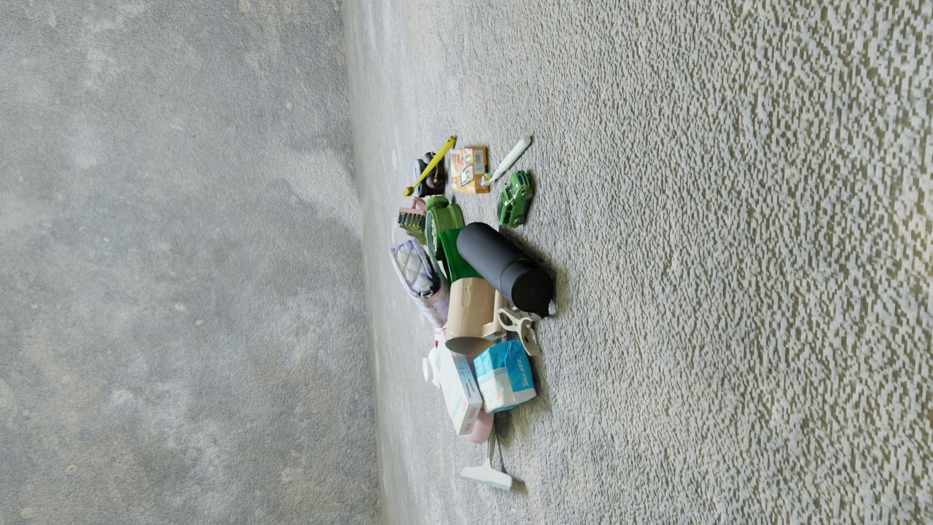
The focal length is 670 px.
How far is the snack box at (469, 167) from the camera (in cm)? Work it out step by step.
Opposite edges: (469, 147), (469, 193)
True span across the view ≈ 7.9 cm
Span in pixels = 193 - 147 = 46 px
Distance = focal length · true span / span in pixels = 670 · 7.9 / 46 = 115.1 cm
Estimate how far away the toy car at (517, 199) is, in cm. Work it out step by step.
Opposite edges: (523, 170), (505, 226)
True span across the view ≈ 8.1 cm
Span in pixels = √((523 - 505)² + (226 - 170)²) = 59 px
Distance = focal length · true span / span in pixels = 670 · 8.1 / 59 = 92.0 cm
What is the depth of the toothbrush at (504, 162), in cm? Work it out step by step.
Opposite edges: (531, 136), (482, 187)
True span across the view ≈ 10.2 cm
Span in pixels = √((531 - 482)² + (187 - 136)²) = 71 px
Distance = focal length · true span / span in pixels = 670 · 10.2 / 71 = 96.3 cm
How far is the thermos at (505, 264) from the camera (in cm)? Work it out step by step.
Opposite edges: (461, 230), (549, 304)
True span across the view ≈ 16.6 cm
Span in pixels = √((549 - 461)² + (304 - 230)²) = 115 px
Distance = focal length · true span / span in pixels = 670 · 16.6 / 115 = 96.7 cm
